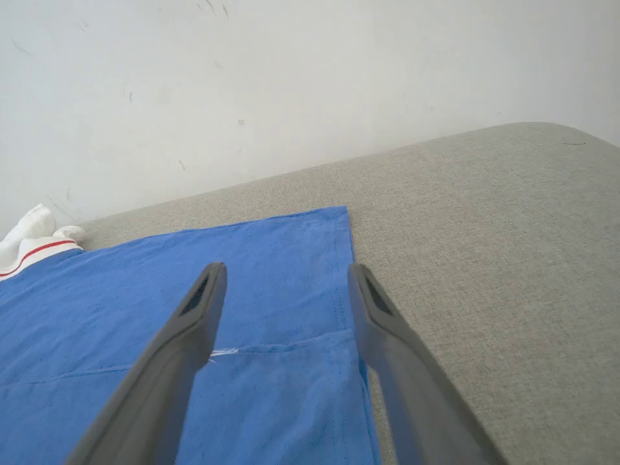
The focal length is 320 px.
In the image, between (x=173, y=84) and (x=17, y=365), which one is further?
(x=173, y=84)

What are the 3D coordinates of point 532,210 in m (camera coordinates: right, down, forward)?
(0.189, -0.018, 0.280)

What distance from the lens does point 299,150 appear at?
0.56 meters

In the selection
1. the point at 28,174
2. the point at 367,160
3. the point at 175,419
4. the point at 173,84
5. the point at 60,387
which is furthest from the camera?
the point at 28,174

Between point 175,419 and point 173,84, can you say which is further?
point 173,84

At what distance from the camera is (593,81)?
0.55 meters

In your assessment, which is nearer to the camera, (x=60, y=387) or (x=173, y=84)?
(x=60, y=387)

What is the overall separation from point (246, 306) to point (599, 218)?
0.29m

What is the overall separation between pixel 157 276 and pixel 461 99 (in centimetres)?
53.9

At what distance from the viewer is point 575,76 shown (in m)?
0.54

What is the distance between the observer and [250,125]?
52.4cm

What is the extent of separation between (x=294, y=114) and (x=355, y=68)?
11.6 centimetres

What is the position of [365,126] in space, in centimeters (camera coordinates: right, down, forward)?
(9.4, -18.1, 55.1)

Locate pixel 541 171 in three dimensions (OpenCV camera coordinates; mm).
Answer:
(232, -61, 329)

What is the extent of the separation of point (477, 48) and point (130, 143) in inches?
22.69

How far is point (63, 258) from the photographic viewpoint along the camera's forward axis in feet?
1.05

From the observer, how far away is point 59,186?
0.55 m

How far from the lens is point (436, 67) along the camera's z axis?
50.6 centimetres

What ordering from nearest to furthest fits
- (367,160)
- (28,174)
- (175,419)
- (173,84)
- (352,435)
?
1. (175,419)
2. (352,435)
3. (367,160)
4. (173,84)
5. (28,174)

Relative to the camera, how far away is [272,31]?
17.50 inches

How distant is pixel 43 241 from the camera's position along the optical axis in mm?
325

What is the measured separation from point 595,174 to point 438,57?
291 millimetres
